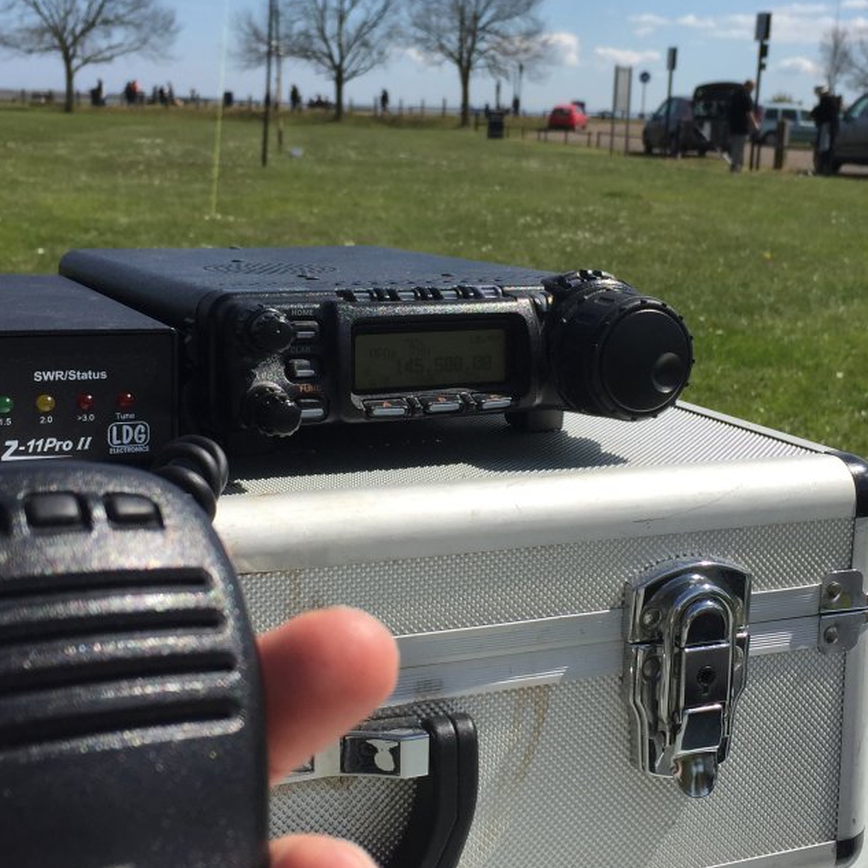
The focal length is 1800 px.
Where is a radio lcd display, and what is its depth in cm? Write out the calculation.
Pixel: (428, 358)
Endpoints: (353, 364), (505, 354)
Size in the image = √((505 - 353)² + (364 - 354)²) = 152 px
Physical size ≈ 4.6 cm
Distance = focal length × physical size / size in the image = 1800 × 4.6 / 152 = 54.5 cm
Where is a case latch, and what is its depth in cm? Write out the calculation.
Pixel: (684, 668)
Endpoints: (680, 789), (691, 561)
Size in the image = √((691 - 680)² + (789 - 561)²) = 228 px
Physical size ≈ 7.0 cm
Distance = focal length × physical size / size in the image = 1800 × 7.0 / 228 = 55.3 cm
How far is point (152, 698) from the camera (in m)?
0.32
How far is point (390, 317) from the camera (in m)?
0.53
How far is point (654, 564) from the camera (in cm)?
54.4
